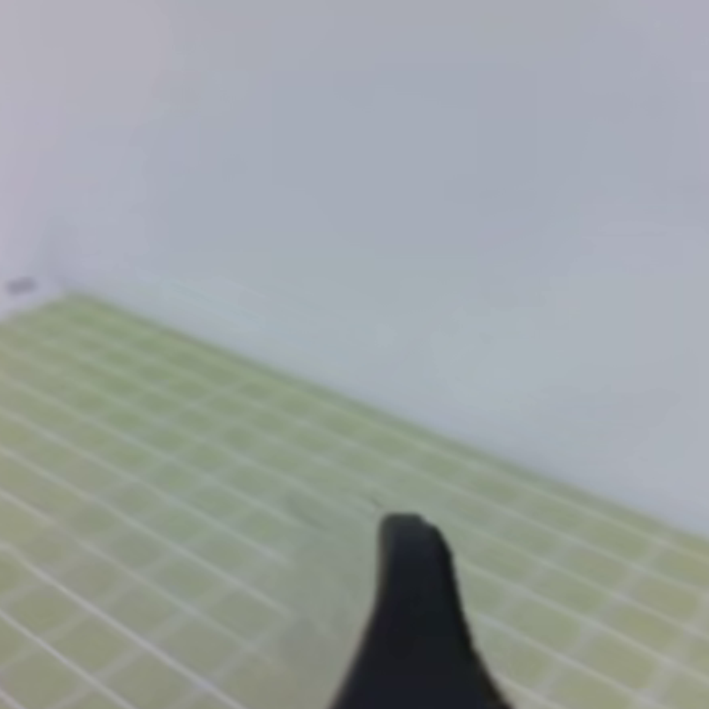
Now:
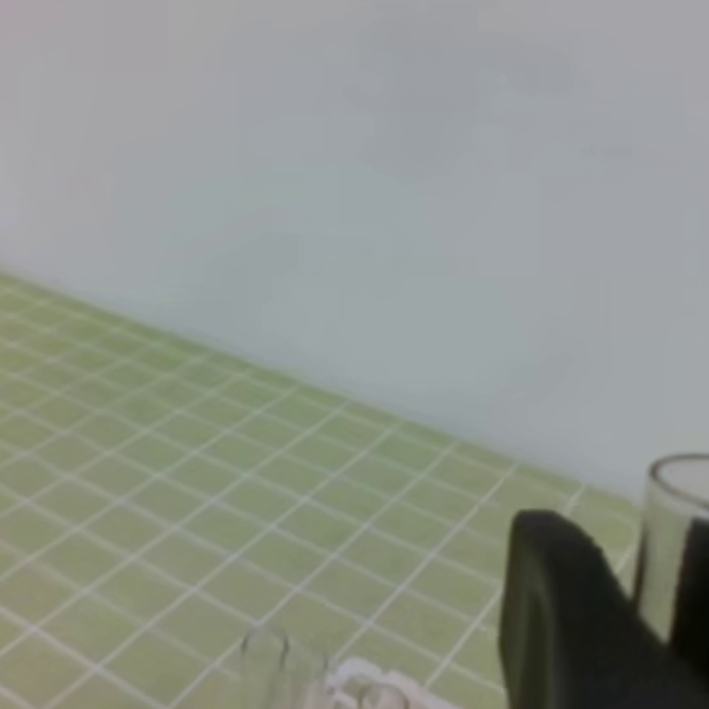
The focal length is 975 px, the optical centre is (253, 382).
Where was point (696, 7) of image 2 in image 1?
out of view
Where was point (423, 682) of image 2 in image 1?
out of view
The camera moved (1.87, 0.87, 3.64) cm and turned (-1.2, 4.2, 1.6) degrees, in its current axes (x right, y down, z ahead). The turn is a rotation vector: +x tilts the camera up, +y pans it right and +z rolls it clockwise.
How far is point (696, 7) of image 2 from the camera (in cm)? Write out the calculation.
In image 1: out of view, so can't triangulate
Depth by eye ≈ 52.5 cm
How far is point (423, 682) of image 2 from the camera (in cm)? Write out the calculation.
In image 1: out of view, so can't triangulate
Depth by eye ≈ 50.2 cm
